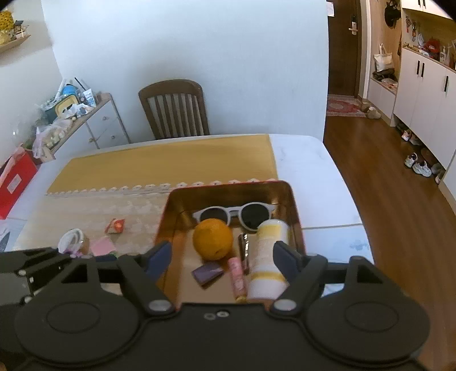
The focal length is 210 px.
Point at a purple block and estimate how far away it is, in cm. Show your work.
Position in the image: (207, 272)
Opposite edges: (195, 281), (220, 265)
Apparent size = √((220 - 195)² + (281 - 265)²) = 30 px
Real size ≈ 3.8 cm
Depth = focal length · real size / apparent size = 210 · 3.8 / 30 = 26.6 cm
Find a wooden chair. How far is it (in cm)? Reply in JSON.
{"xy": [173, 110], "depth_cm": 112.3}
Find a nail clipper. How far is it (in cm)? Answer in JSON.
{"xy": [244, 247], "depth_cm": 28.0}
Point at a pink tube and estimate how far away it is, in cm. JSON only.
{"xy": [237, 275], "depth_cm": 24.7}
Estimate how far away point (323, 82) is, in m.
0.962
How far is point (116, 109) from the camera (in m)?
1.146
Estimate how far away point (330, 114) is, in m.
2.046
